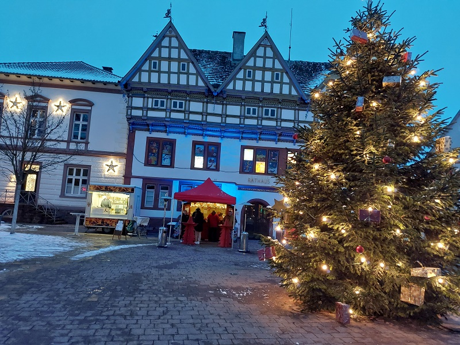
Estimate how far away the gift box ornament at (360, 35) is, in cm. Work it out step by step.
Edge pixels: (350, 33), (368, 39)
Physical span: about 39.5 cm
Span in pixels = sqrt((368 - 350)^2 + (39 - 33)^2) = 19 px
Focal length: about 330 px
Distance = focal length * physical span / span in pixels = 330 * 39.5 / 19 = 686.1 cm
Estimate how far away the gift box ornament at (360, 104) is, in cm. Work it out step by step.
Edge pixels: (360, 96), (359, 111)
Physical span: about 31.9 cm
Span in pixels = sqrt((360 - 359)^2 + (111 - 96)^2) = 15 px
Distance = focal length * physical span / span in pixels = 330 * 31.9 / 15 = 701.8 cm
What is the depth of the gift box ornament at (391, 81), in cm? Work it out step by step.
Edge pixels: (382, 81), (401, 80)
Physical span: about 36.5 cm
Span in pixels = sqrt((401 - 382)^2 + (81 - 80)^2) = 19 px
Distance = focal length * physical span / span in pixels = 330 * 36.5 / 19 = 633.9 cm
